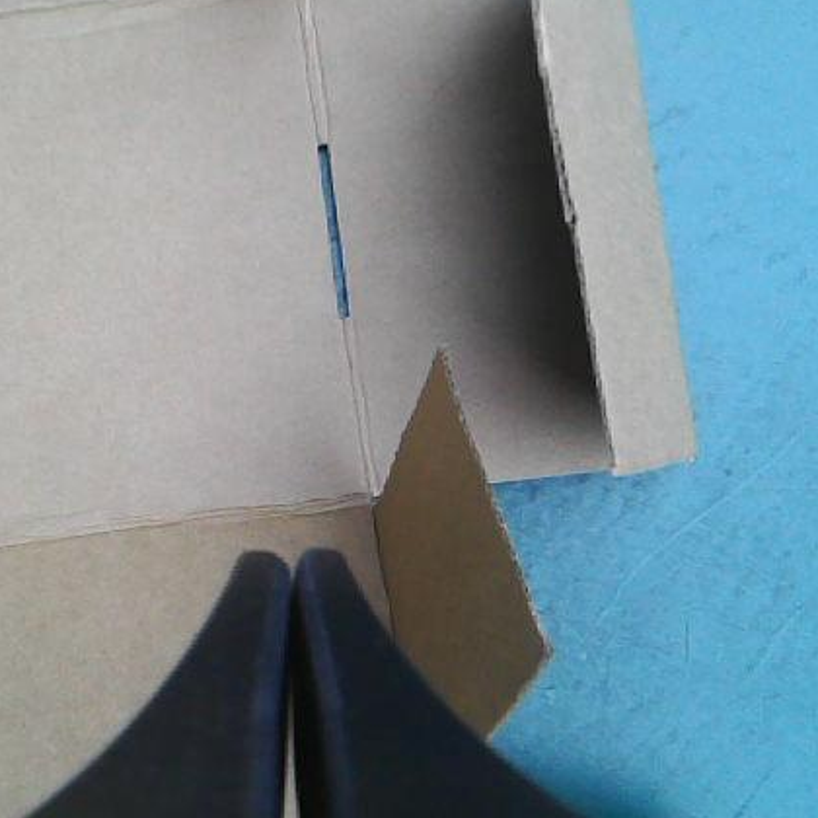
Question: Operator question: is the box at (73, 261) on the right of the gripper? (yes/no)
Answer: no

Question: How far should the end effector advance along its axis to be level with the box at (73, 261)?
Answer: It's 8.6 in.

